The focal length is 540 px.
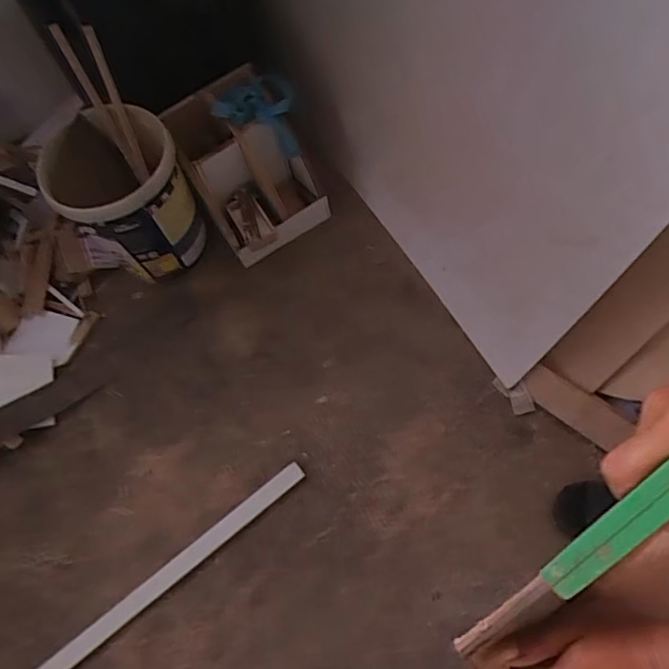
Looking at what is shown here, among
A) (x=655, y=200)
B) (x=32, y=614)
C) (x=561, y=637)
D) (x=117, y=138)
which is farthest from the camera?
(x=117, y=138)

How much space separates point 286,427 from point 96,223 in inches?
24.54

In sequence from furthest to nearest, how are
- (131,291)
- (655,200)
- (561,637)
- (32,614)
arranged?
(131,291) → (32,614) → (655,200) → (561,637)

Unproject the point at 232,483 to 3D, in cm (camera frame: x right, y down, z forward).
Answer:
(-23.3, 34.2, 123.6)

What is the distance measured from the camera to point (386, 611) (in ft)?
3.653

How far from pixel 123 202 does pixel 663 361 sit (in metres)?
1.141

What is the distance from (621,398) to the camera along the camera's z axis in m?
1.110

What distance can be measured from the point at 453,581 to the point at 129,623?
0.685 meters

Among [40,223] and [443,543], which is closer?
[443,543]

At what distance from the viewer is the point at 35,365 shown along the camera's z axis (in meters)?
1.345

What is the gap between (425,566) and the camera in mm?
1141

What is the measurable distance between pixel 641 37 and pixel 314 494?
1006mm

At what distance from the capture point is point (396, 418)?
126.4 centimetres

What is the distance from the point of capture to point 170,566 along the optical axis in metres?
1.170

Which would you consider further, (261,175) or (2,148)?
(2,148)

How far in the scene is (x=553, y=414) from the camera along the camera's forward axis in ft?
3.976

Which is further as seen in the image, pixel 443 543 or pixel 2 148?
pixel 2 148

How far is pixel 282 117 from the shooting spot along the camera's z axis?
1.301 metres

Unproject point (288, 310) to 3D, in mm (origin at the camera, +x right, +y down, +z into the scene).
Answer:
(-116, -62, 1373)

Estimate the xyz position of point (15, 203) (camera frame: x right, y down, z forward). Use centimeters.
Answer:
(-87.3, -35.8, 148.0)

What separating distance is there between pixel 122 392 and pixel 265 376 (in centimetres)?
36.1

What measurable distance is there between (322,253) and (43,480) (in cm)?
88.6

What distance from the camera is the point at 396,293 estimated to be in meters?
1.379
